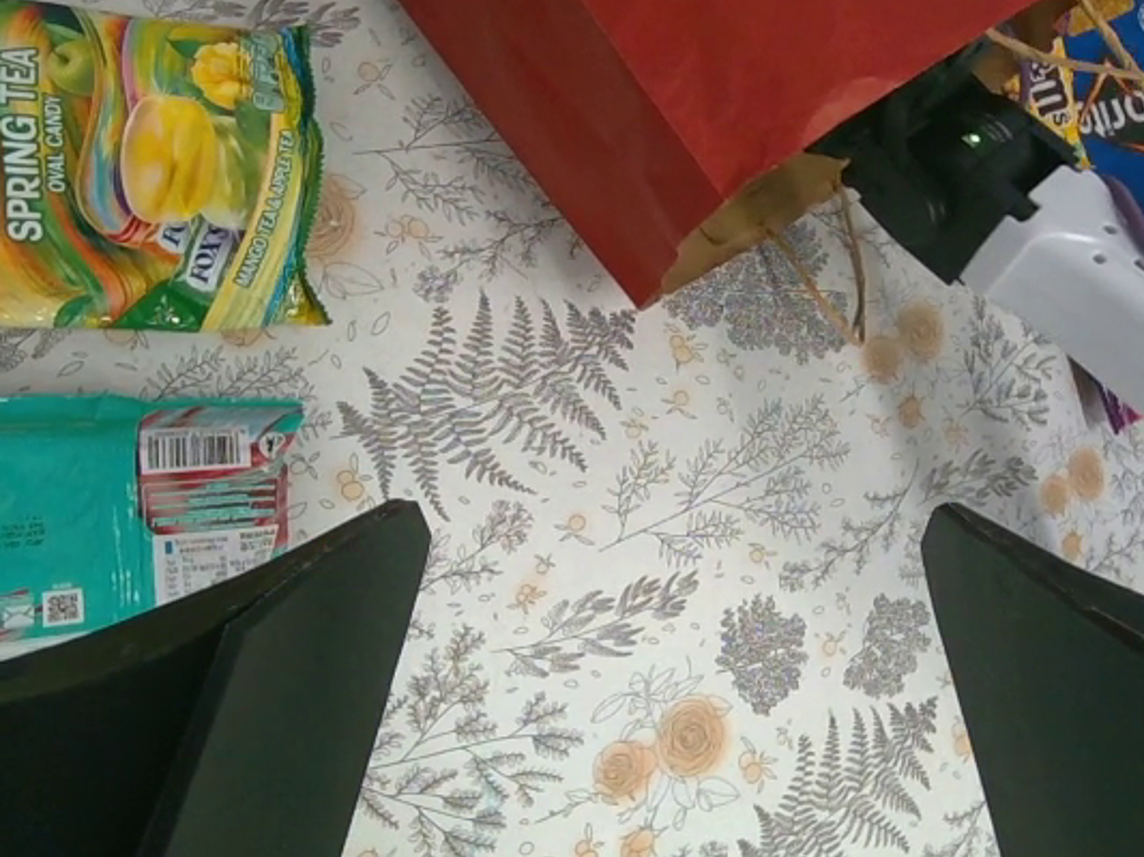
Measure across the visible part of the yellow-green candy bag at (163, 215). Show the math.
Physical size ≈ 12.2 cm
Edge pixels: (163, 20), (163, 327)
Size in the image = 327 - 20 = 307 px
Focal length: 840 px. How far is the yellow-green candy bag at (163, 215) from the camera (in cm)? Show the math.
Depth = focal length × physical size / size in the image = 840 × 12.2 / 307 = 33.4 cm
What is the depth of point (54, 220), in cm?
30.3
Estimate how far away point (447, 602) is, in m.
0.38
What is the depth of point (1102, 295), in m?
0.36
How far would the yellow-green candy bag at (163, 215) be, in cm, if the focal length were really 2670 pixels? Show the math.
Depth = focal length × physical size / size in the image = 2670 × 12.2 / 307 = 106.1 cm
